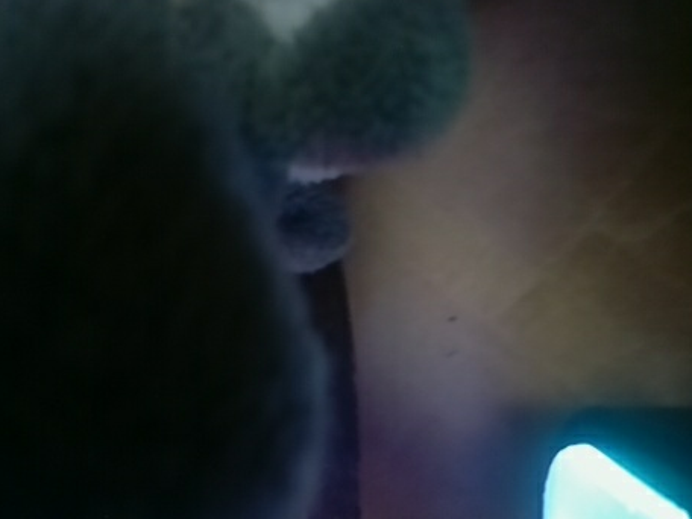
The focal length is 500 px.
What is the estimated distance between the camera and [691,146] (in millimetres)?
91

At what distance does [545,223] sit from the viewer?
3.43 inches

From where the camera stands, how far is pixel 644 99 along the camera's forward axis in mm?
90

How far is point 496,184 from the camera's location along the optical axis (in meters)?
0.086

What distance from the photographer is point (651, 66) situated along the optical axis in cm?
9.0

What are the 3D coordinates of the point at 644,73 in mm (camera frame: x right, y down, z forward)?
(54, -34, 90)

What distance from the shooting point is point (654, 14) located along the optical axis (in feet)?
0.298

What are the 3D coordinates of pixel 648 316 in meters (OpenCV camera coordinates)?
(0.055, 0.010, 0.090)

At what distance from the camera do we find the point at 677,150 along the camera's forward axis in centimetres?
9.1

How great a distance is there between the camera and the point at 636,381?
8.9 centimetres

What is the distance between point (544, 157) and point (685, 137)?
2.9 cm

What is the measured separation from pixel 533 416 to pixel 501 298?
0.022 metres

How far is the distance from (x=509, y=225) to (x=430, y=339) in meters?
0.024

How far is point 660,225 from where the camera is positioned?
0.295ft

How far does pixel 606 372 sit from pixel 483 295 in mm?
27

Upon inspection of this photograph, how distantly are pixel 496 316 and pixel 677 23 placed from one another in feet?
0.215

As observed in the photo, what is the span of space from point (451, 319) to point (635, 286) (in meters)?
0.035

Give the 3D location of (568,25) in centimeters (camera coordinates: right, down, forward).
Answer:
(3.9, -4.2, 8.9)
